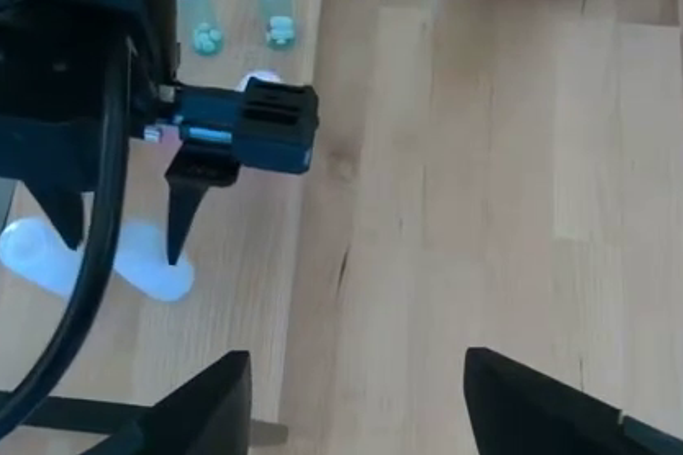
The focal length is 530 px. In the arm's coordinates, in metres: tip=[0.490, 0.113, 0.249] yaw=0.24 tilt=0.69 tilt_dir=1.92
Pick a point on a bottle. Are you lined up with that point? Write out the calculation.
Bottle: pixel (202, 28)
Where the gripper would land if it went straight down: (361, 432)
Gap right in the picture ≈ -0.104 m
Gap up in the picture ≈ 0.269 m
Picture right, in the arm's axes = (cos(yaw), sin(yaw)) = (cos(0.24), sin(0.24)) = (0.971, 0.238)
Picture up, in the arm's axes = (-sin(yaw), cos(yaw)) = (-0.238, 0.971)
Move = gap right × picture right + gap up × picture up = -0.104 × (0.971, 0.238) + 0.269 × (-0.238, 0.971) = (-0.165, 0.236) m
Target = tip + move = (0.490, 0.113) + (-0.165, 0.236) = (0.325, 0.349) m
Length of the move = √((-0.165)² + 0.236²) = 0.288 m
Lined up (within 0.02 m)? 0.288 ≥ 0.02, so no
